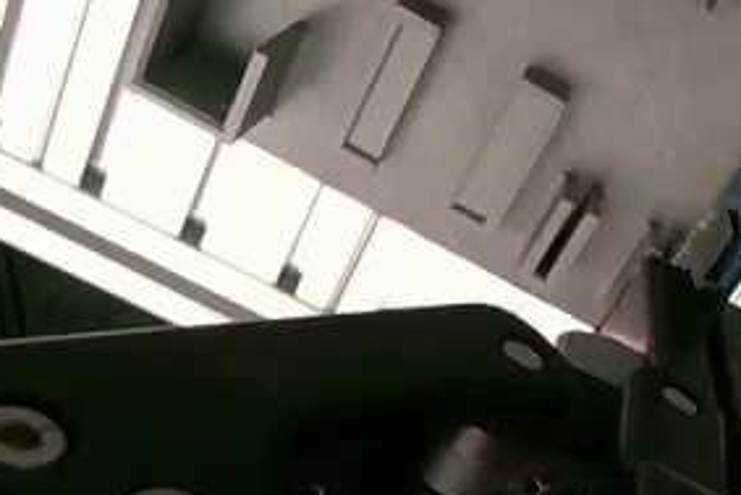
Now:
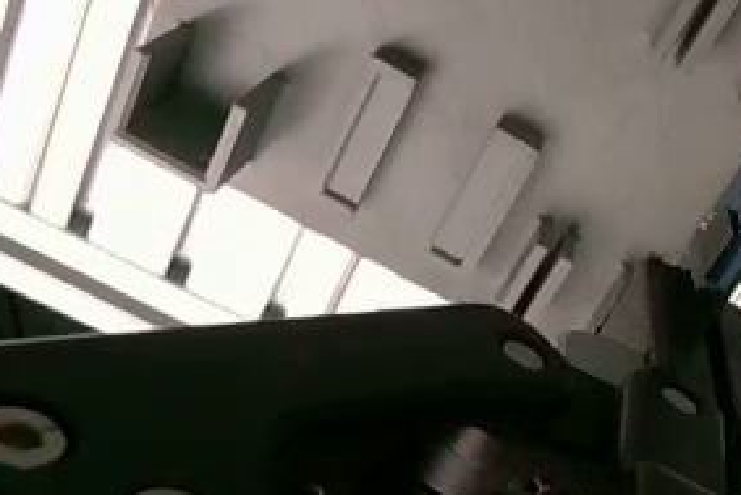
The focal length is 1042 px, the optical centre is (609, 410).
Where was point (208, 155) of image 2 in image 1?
[227, 105]
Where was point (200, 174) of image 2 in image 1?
[219, 124]
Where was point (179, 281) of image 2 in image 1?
[193, 241]
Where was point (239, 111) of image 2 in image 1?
[260, 58]
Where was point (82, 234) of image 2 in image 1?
[95, 193]
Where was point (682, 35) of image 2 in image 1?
out of view
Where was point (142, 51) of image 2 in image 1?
out of view
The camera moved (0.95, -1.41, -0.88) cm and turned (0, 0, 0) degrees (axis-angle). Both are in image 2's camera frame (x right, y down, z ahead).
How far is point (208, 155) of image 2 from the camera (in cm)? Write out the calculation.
Match in image 1: (227, 105)
Lens distortion: small
Corrected for the turn = (227, 105) rotated by (0, 0, 0) degrees = (227, 105)
Parallax in y = 105 - 155 = -50 px
Pixels from centre = 105 - 410 = -305 px
Depth = (focal length × move down - pixels from centre × move ahead) / parallax = (1042 × (-1.41) - (-305) × (-0.88)) / (-50) = (-1469.22 - 268.4) / (-50) = -1737.62 / (-50) = 34.8 cm
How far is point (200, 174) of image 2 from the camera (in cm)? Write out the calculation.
Match in image 1: (219, 124)
Lens distortion: small
Corrected for the turn = (219, 124) rotated by (0, 0, 0) degrees = (219, 124)
Parallax in y = 124 - 174 = -50 px
Pixels from centre = 124 - 410 = -286 px
Depth = (focal length × move down - pixels from centre × move ahead) / parallax = (1042 × (-1.41) - (-286) × (-0.88)) / (-50) = (-1469.22 - 251.68) / (-50) = -1720.9 / (-50) = 34.4 cm
